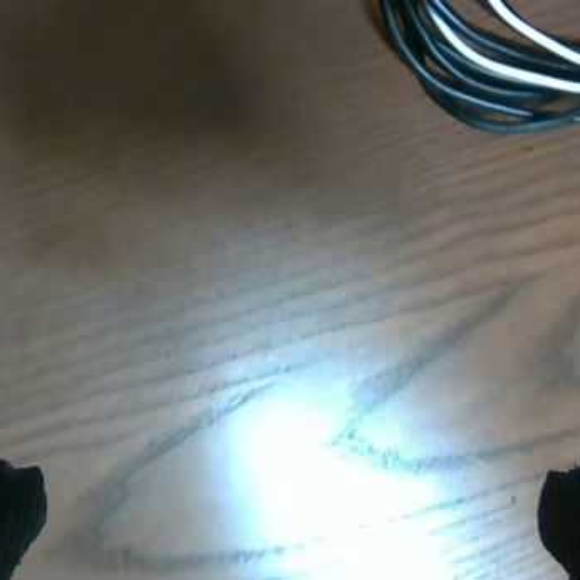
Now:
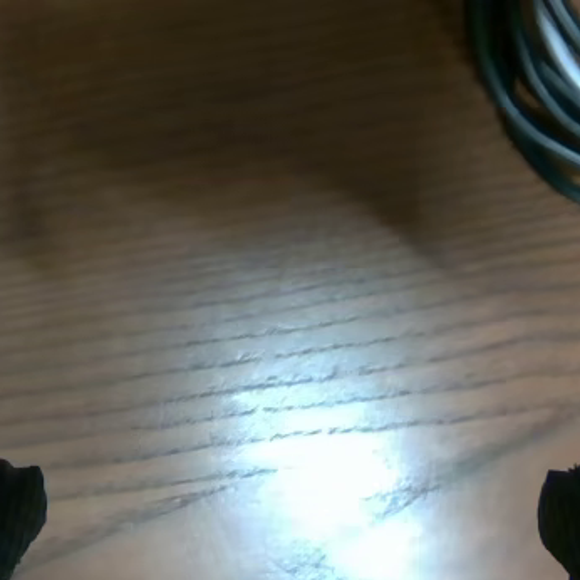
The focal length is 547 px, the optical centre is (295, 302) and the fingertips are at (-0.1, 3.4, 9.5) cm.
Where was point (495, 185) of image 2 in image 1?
[427, 129]
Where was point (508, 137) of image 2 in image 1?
[428, 95]
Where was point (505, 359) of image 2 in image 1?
[459, 253]
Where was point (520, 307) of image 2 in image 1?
[461, 213]
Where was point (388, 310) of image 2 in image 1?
[367, 229]
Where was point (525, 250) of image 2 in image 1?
[457, 172]
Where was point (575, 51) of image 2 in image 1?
[459, 33]
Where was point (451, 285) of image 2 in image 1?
[410, 204]
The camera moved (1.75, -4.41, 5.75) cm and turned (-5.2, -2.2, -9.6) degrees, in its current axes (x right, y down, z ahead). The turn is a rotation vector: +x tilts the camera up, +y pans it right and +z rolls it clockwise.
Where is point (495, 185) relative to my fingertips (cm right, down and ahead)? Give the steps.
Same point in image 1: (427, 129)
Lens distortion: small
Corrected for the turn = (427, 129) rotated by (5.2, 2.2, 9.6) degrees = (487, 98)
Shift in y = 98 - 185 = -87 px
Pixels from centre = 98 - 302 = -204 px
Depth = (focal length * move down - pixels from centre * move ahead) / shift = (547 * (-4.41) - (-204) * 5.75) / (-87) = (-2412.27 - (-1173)) / (-87) = -1239.27 / (-87) = 14.2 cm
Right of the camera = (x - centre x) * depth / focal length = (495 - 295) * 14.2 / 547 = 5.2 cm
Down from the camera = (y - centre y) * depth / focal length = (185 - 302) * 14.2 / 547 = -3.0 cm
From the fingertips = (right, down, depth) - fingertips = (5.2, -3.0, 14.2) - (-0.1, 3.4, 9.5) = (5.3, -6.4, 4.7) cm
Between the fingers? no
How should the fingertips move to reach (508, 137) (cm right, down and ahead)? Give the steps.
Same point in image 1: (428, 95)
Lens distortion: small
Corrected for the turn = (428, 95) rotated by (5.2, 2.2, 9.6) degrees = (495, 62)
Shift in y = 62 - 137 = -75 px
Pixels from centre = 62 - 302 = -240 px
Depth = (focal length * move down - pixels from centre * move ahead) / shift = (547 * (-4.41) - (-240) * 5.75) / (-75) = (-2412.27 - (-1380)) / (-75) = -1032.27 / (-75) = 13.8 cm
Right of the camera = (x - centre x) * depth / focal length = (508 - 295) * 13.8 / 547 = 5.4 cm
Down from the camera = (y - centre y) * depth / focal length = (137 - 302) * 13.8 / 547 = -4.2 cm
From the fingertips = (right, down, depth) - fingertips = (5.4, -4.2, 13.8) - (-0.1, 3.4, 9.5) = (5.5, -7.6, 4.3) cm
Between the fingers? no
